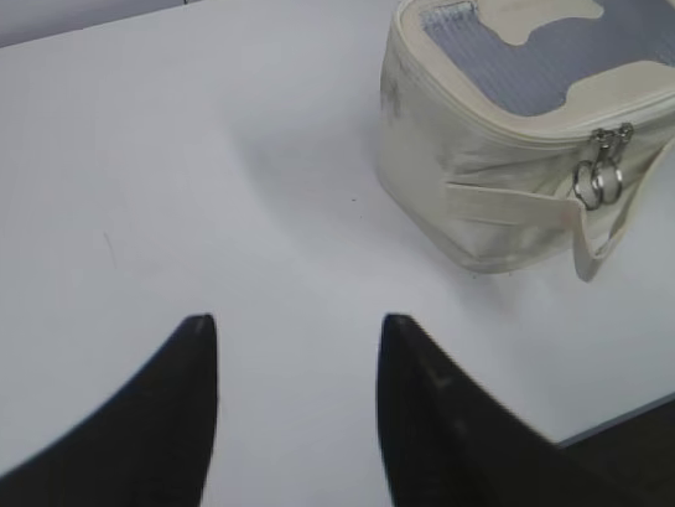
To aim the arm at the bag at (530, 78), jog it 14 cm to the right and 1 cm up.
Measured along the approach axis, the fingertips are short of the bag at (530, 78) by 25 cm.
